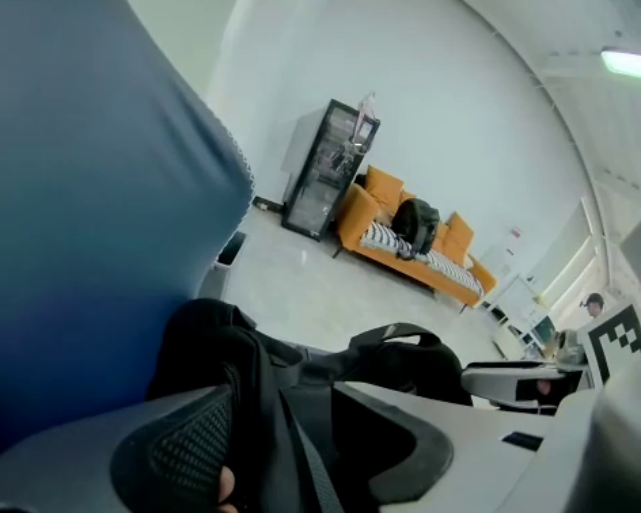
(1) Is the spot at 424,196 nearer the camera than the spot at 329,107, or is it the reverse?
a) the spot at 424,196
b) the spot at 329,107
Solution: b) the spot at 329,107
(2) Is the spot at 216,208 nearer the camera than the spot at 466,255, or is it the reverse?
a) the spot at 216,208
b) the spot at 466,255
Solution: a) the spot at 216,208
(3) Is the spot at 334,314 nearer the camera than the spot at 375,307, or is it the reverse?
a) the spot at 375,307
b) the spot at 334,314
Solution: b) the spot at 334,314
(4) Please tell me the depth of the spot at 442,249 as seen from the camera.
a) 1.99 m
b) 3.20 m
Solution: a) 1.99 m
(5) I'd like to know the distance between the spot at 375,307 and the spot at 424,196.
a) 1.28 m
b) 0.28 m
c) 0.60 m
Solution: a) 1.28 m
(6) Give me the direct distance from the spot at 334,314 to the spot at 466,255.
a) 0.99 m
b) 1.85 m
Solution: b) 1.85 m
